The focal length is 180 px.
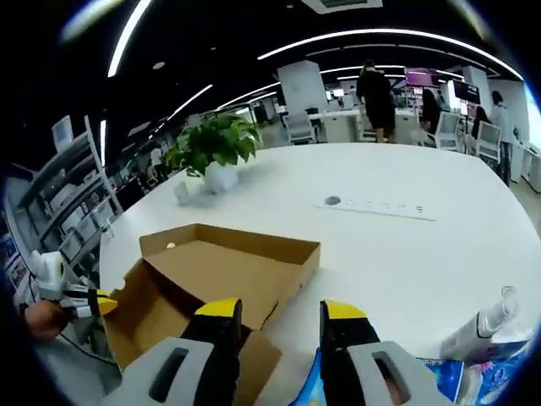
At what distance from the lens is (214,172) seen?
0.622 meters

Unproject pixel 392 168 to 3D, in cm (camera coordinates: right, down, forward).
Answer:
(37.9, -15.9, 49.0)

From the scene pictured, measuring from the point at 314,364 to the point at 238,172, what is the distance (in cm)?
85.5

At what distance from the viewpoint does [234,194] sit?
625 mm

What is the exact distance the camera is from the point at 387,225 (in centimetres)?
30.3

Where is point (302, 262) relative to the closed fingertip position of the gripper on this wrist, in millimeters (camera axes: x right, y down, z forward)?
(26, 15, 141)

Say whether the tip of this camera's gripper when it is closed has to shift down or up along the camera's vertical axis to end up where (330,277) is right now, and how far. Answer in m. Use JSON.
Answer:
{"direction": "down", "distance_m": 0.036}

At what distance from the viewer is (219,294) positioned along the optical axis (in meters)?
0.195

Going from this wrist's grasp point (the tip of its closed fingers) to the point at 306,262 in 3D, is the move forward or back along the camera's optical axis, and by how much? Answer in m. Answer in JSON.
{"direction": "forward", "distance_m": 0.088}

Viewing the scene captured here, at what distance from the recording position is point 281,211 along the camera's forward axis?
44.5 centimetres

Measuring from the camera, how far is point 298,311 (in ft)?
0.722

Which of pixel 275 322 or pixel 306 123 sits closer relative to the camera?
pixel 275 322

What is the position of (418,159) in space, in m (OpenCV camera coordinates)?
(0.539, -0.222, 0.509)

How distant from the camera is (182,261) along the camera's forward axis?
0.898 ft

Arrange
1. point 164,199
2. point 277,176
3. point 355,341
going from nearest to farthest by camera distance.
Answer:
point 355,341 < point 277,176 < point 164,199

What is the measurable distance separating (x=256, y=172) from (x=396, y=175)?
56.6cm

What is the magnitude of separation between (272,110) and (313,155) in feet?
17.616

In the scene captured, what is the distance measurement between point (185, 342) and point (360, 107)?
3.093 metres

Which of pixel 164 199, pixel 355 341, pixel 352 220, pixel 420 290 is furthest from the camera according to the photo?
pixel 164 199

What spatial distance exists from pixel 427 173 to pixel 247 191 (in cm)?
61.7

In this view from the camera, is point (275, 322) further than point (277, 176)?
No

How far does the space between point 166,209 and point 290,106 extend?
17.526 feet

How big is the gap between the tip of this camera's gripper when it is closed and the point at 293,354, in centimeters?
11.9

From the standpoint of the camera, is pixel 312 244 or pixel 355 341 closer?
pixel 355 341

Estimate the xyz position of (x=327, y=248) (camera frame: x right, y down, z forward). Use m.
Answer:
(0.087, 0.055, 0.304)

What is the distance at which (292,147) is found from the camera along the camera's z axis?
40.16 inches

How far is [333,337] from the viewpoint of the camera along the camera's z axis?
0.215ft
